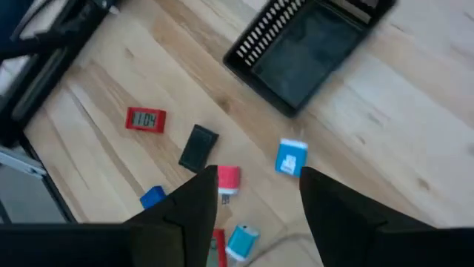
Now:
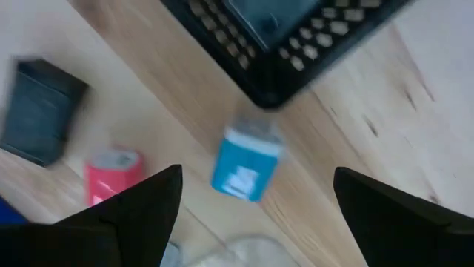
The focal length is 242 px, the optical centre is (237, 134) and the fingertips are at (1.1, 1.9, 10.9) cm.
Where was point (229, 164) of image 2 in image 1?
[283, 155]
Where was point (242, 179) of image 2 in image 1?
[289, 162]
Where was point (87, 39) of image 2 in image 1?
[221, 116]
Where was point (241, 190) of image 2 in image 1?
[289, 168]
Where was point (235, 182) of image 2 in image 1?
[286, 164]
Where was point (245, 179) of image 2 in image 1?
[290, 161]
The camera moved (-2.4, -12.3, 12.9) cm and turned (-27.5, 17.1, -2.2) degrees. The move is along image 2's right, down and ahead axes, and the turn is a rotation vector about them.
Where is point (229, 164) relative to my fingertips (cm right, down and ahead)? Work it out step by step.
Same point in image 1: (283, 155)
Lens distortion: small
With the camera's turn undone = (283, 155) rotated by (27.5, -17.1, 2.2) degrees = (211, 34)
Disparity in y = 34 - 164 = -130 px
Pixels from centre = 34 - 134 = -100 px
Depth = (focal length * move down - pixels from centre * move ahead) / disparity = (242 * (-12.3) - (-100) * 12.9) / (-130) = (-2976.6 - (-1290)) / (-130) = -1686.6 / (-130) = 13.0 cm
Right of the camera = (x - centre x) * depth / focal length = (229 - 237) * 13.0 / 242 = -0.4 cm
Down from the camera = (y - centre y) * depth / focal length = (164 - 134) * 13.0 / 242 = 1.6 cm
From the fingertips = (right, down, depth) - fingertips = (-0.4, 1.6, 13.0) - (1.1, 1.9, 10.9) = (-1.5, -0.3, 2.1) cm
Would closing now pinch that exact spot? no
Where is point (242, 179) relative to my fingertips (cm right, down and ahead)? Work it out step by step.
Same point in image 1: (289, 162)
Lens distortion: small
With the camera's turn undone = (289, 162) rotated by (27.5, -17.1, 2.2) degrees = (217, 42)
Disparity in y = 42 - 179 = -137 px
Pixels from centre = 42 - 134 = -92 px
Depth = (focal length * move down - pixels from centre * move ahead) / disparity = (242 * (-12.3) - (-92) * 12.9) / (-137) = (-2976.6 - (-1186.8)) / (-137) = -1789.8 / (-137) = 13.1 cm
Right of the camera = (x - centre x) * depth / focal length = (242 - 237) * 13.1 / 242 = 0.3 cm
Down from the camera = (y - centre y) * depth / focal length = (179 - 134) * 13.1 / 242 = 2.4 cm
From the fingertips = (right, down, depth) - fingertips = (0.3, 2.4, 13.1) - (1.1, 1.9, 10.9) = (-0.8, 0.5, 2.2) cm
Would closing now pinch that exact spot? no
